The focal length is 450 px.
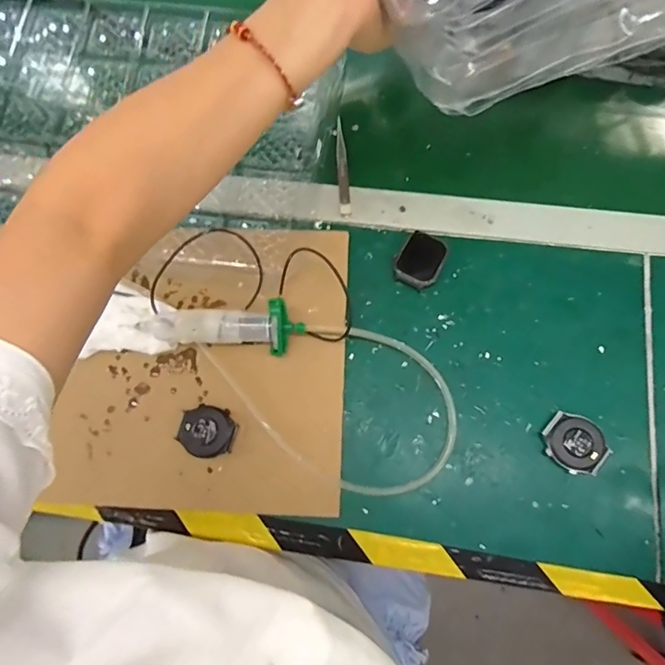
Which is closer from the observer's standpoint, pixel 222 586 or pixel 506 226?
pixel 222 586

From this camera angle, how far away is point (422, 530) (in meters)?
0.378

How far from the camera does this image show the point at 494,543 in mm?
371

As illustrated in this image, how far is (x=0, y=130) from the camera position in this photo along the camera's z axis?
481 millimetres

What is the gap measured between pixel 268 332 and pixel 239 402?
6.9 cm

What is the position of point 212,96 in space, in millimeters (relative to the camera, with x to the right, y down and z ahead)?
(-69, -136, 260)

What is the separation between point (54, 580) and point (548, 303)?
0.412 meters

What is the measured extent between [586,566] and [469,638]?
31.89 inches

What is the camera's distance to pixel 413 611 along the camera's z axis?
540mm

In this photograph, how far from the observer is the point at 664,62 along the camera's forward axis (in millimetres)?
476

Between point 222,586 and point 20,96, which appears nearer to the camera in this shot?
point 222,586

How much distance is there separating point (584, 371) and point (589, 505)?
112mm

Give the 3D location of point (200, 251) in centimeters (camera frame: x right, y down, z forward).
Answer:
(-13.1, -8.0, 44.8)

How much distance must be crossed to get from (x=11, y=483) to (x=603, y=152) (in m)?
0.792

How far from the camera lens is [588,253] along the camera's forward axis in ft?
1.402

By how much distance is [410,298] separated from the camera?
16.90 inches

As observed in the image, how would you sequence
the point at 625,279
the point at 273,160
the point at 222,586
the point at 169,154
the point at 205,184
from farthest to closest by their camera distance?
the point at 273,160, the point at 625,279, the point at 205,184, the point at 169,154, the point at 222,586

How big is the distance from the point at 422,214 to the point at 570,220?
14.0 centimetres

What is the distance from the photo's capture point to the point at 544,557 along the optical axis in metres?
0.365

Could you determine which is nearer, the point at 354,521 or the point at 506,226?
the point at 354,521

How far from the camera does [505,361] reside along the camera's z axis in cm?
40.9

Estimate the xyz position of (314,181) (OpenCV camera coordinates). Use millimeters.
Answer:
(-18, -150, 451)

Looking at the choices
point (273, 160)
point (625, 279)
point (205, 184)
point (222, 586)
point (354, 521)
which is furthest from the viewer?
point (273, 160)
